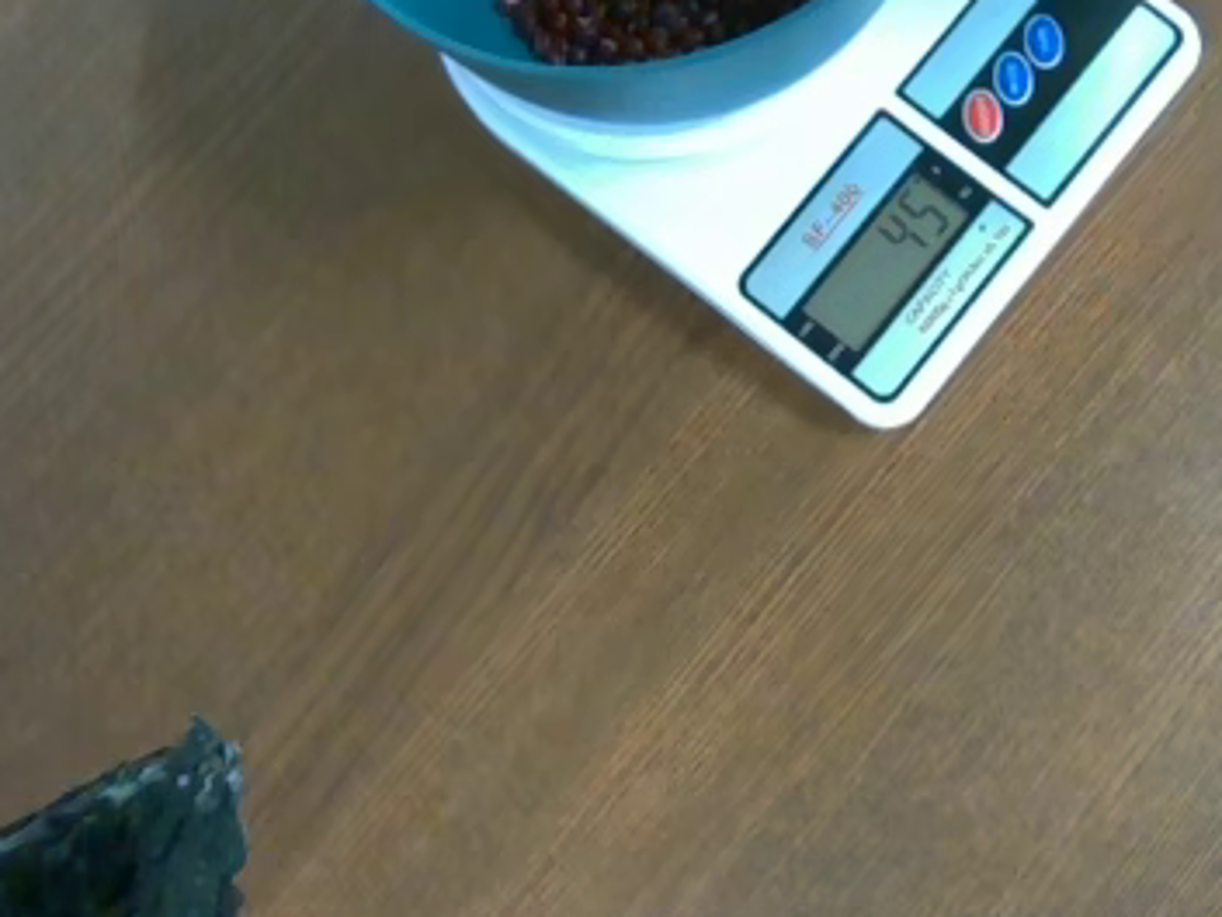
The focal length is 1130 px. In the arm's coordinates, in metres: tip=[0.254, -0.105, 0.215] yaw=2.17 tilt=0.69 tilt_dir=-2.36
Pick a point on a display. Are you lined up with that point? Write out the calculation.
Display: at (921, 217)
Spot straight below the gripper: (894, 724)
Gap right in the picture ≈ 0.010 m
Gap up in the picture ≈ 0.141 m
Picture right, in the arm's axes = (cos(yaw), sin(yaw)) = (cos(2.17), sin(2.17)) = (-0.564, 0.826)
Picture up, in the arm's axes = (-sin(yaw), cos(yaw)) = (-0.826, -0.564)
Move = gap right × picture right + gap up × picture up = 0.010 × (-0.564, 0.826) + 0.141 × (-0.826, -0.564) = (-0.122, -0.071) m
Goal = tip + move = (0.254, -0.105) + (-0.122, -0.071) = (0.132, -0.176) m
Length of the move = √((-0.122)² + (-0.071)²) = 0.141 m
Lined up (within 0.02 m)? 0.141 ≥ 0.02, so no
